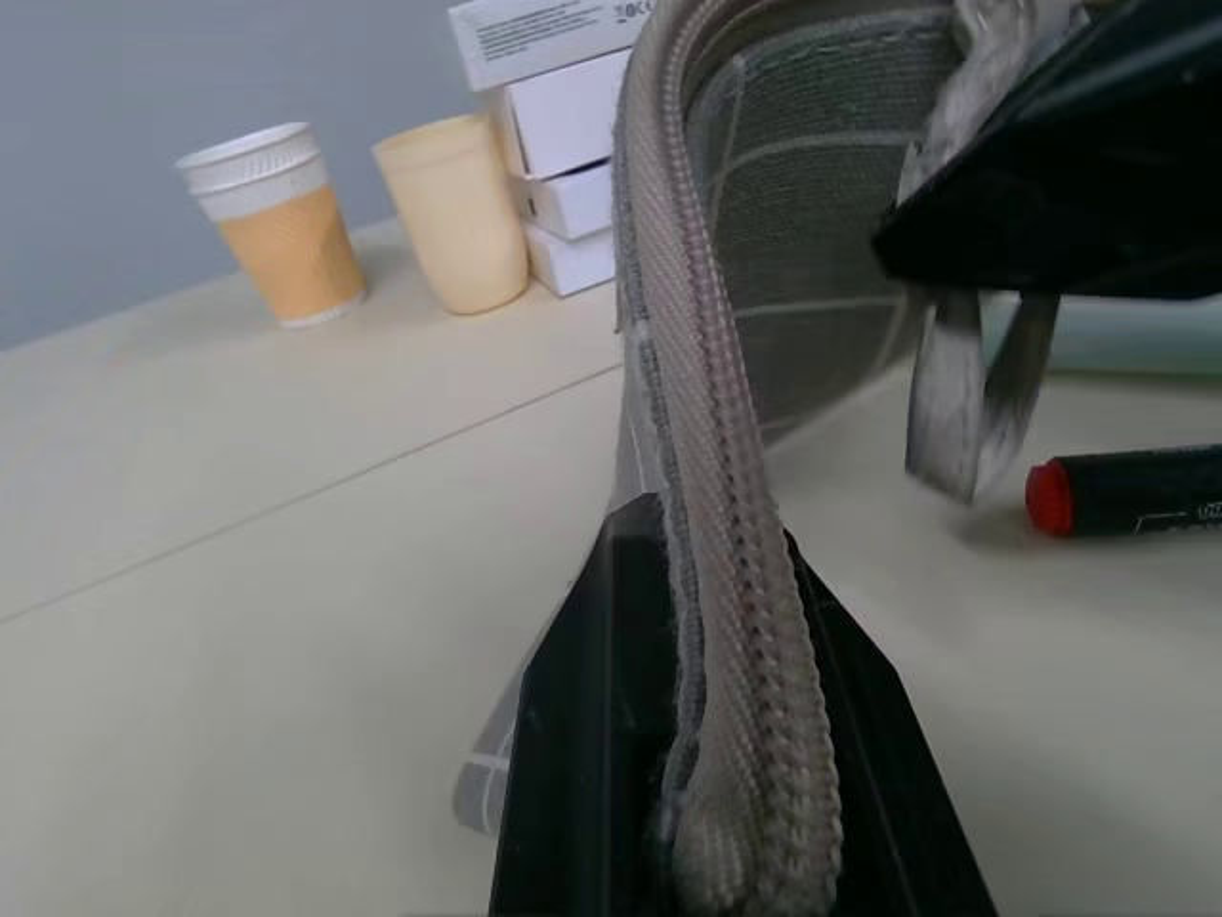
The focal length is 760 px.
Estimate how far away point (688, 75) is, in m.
0.083
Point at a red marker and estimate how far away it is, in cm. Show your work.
Pixel: (1125, 493)
Endpoints: (1121, 454), (1127, 534)
Size in the image = √((1127 - 1121)² + (534 - 454)²) = 80 px
Actual size ≈ 1.8 cm
Depth = focal length · actual size / size in the image = 760 · 1.8 / 80 = 17.1 cm
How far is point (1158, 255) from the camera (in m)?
0.092
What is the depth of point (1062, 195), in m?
0.092
